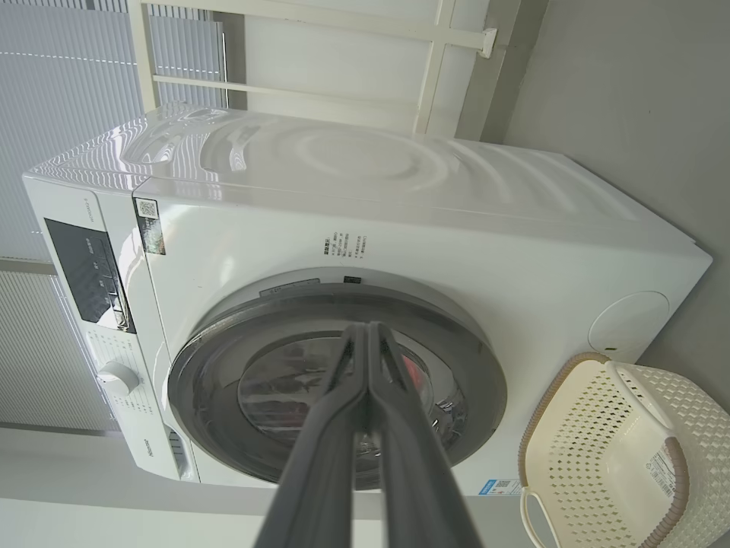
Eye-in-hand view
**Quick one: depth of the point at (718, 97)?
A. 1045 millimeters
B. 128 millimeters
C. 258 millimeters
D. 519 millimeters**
D.

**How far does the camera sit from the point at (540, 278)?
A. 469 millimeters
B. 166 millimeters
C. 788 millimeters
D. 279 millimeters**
A.

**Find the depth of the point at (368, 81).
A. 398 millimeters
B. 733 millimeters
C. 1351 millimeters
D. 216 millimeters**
C.

